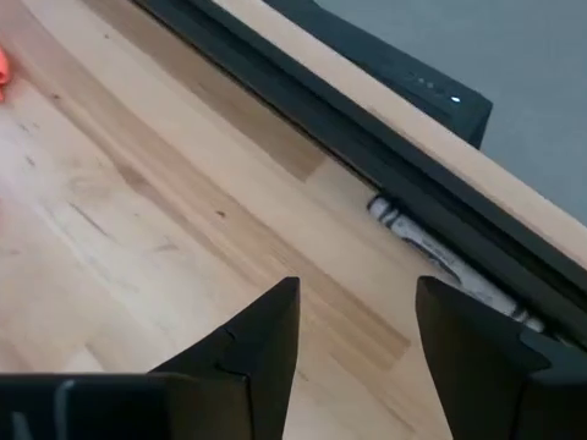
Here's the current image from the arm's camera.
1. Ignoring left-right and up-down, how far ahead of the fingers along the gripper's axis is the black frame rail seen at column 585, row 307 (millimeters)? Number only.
17
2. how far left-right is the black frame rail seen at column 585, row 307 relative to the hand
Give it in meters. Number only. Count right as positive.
0.076
